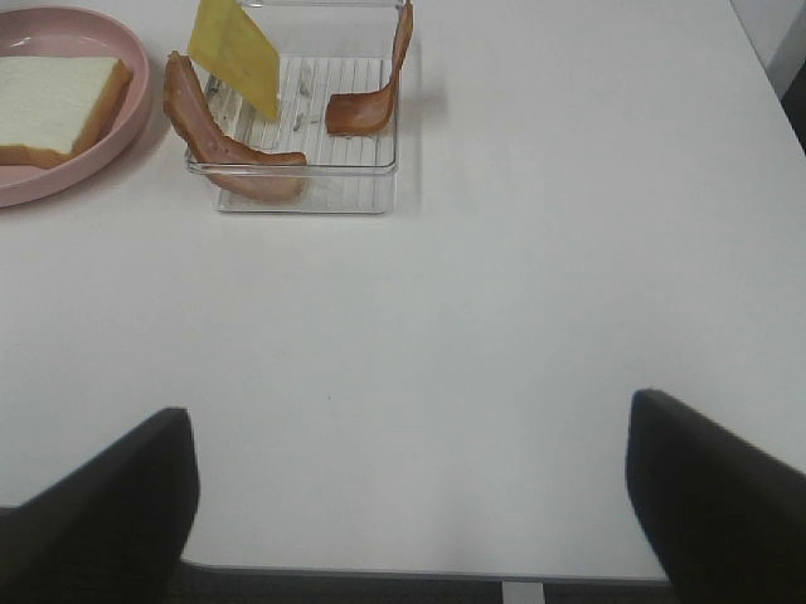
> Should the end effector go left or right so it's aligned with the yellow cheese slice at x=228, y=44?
left
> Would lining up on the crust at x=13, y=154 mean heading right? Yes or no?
no
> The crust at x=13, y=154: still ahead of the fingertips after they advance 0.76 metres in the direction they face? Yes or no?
no
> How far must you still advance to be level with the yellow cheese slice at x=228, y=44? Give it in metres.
around 0.383 metres
